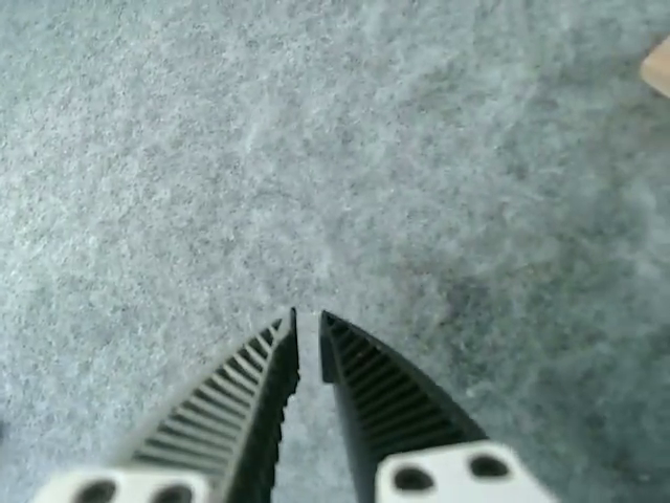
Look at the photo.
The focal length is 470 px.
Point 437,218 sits 15.5 centimetres from the camera.
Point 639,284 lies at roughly 12.9 centimetres from the camera.
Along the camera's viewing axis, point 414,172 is 16.2 centimetres out.
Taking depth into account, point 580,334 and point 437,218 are 5.4 centimetres apart.
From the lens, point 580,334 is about 13.2 centimetres away.
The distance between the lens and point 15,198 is 25.3 centimetres.
